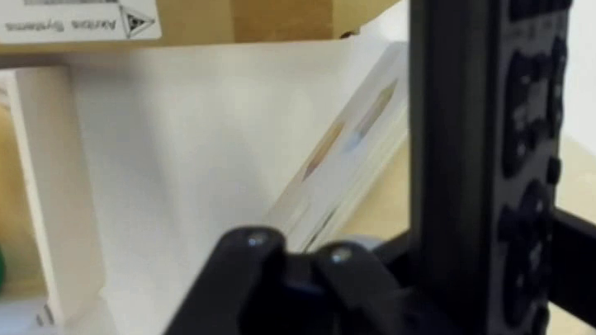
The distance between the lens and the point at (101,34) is 300 mm.
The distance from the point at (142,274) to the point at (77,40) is 151 mm.
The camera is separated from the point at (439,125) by 99 mm.
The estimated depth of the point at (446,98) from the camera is 97 mm.
